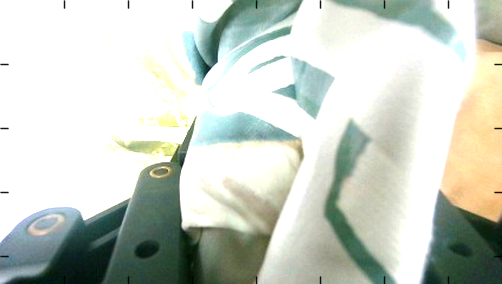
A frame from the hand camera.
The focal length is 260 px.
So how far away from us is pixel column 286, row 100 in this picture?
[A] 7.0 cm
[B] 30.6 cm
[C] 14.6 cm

A

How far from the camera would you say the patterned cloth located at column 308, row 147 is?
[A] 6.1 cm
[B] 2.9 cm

A

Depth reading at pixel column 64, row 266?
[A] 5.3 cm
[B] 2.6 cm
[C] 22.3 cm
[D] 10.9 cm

A

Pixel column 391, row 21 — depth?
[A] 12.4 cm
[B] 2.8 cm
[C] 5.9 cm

C

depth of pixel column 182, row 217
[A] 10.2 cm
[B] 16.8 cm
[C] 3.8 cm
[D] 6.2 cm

D

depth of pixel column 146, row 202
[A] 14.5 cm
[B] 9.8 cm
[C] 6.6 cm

C

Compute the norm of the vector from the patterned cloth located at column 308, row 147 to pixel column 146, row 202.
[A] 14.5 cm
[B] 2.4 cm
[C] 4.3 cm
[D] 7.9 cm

C

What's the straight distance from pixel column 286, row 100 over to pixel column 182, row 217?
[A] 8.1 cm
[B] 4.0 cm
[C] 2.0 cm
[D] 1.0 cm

B

